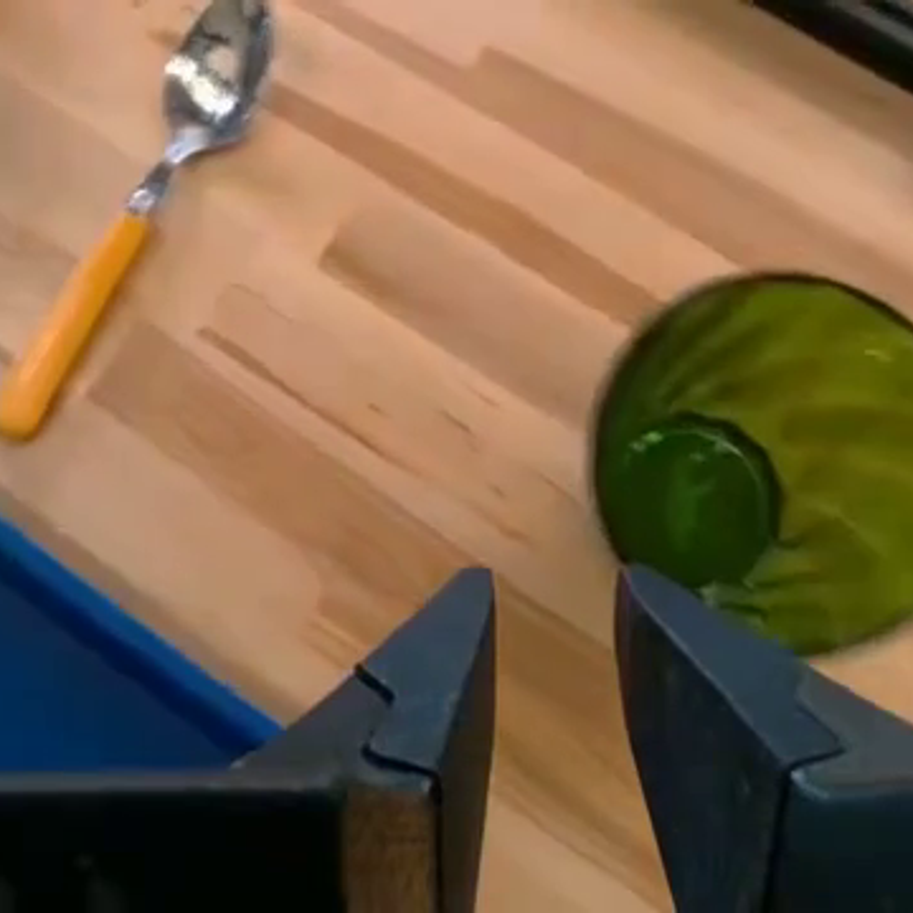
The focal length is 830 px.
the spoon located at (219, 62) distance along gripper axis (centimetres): 25
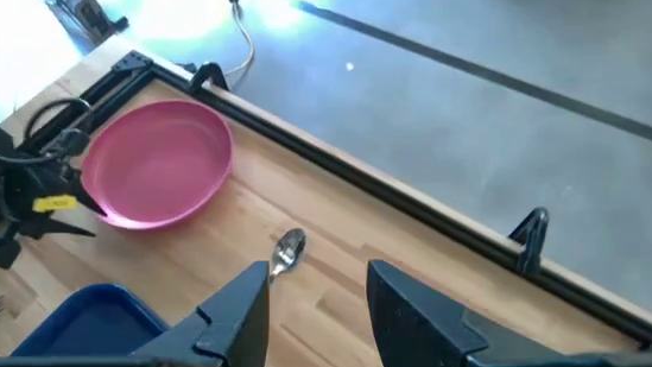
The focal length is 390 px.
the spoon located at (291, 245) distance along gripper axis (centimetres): 38
